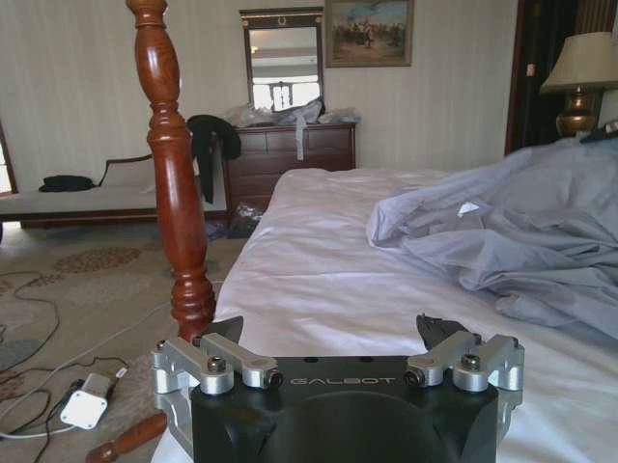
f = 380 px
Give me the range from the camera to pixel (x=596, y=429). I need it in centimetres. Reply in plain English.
Along the camera's viewing axis, pixel (x=596, y=429) is 27.3 cm out.
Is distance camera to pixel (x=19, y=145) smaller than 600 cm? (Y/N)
Y
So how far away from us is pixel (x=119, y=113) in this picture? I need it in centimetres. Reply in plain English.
The depth of pixel (x=119, y=113) is 365.1 cm.
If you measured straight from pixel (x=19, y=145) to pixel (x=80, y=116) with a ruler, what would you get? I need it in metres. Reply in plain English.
The distance of pixel (x=19, y=145) from pixel (x=80, y=116) is about 0.690 m.
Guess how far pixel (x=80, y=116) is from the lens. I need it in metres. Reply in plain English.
The camera is separated from pixel (x=80, y=116) by 3.648 m.
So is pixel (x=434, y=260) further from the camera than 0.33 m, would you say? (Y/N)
Y
